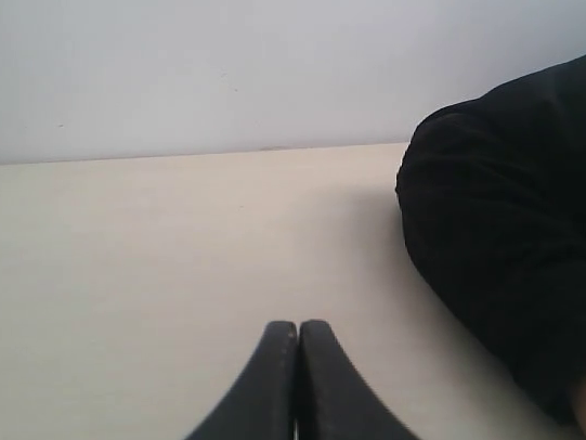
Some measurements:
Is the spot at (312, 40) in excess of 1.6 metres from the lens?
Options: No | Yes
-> No
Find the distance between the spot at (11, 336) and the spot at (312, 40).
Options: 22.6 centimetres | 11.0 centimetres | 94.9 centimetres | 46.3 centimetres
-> 46.3 centimetres
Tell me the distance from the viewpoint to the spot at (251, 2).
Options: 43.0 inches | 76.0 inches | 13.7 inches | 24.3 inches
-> 24.3 inches
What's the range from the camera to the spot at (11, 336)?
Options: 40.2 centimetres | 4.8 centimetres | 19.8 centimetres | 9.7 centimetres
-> 40.2 centimetres
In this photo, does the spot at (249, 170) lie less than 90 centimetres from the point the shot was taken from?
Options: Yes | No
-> Yes
